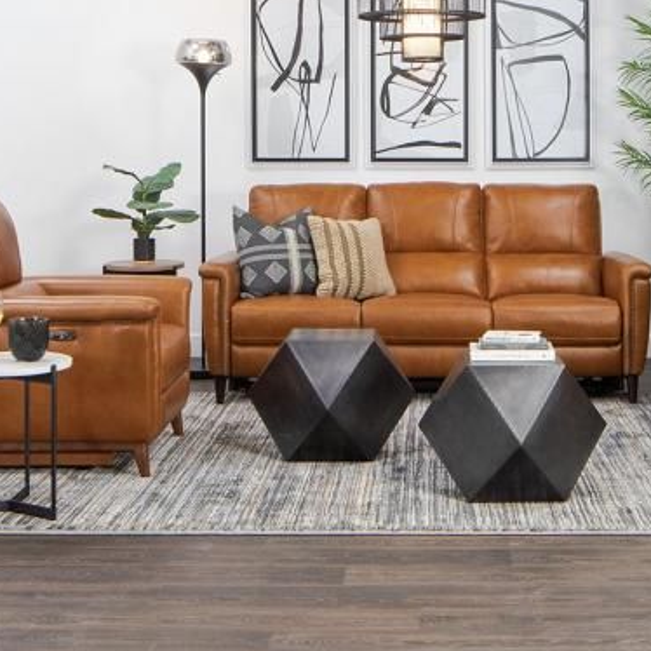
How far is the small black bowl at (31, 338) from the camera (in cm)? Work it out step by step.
Endpoints: (29, 315), (29, 362)
Actual size ≈ 13.9 cm
Apparent size = 362 - 315 = 47 px
Focal length ≈ 1300 px
Distance from the camera = focal length · actual size / apparent size = 1300 · 13.9 / 47 = 384.5 cm
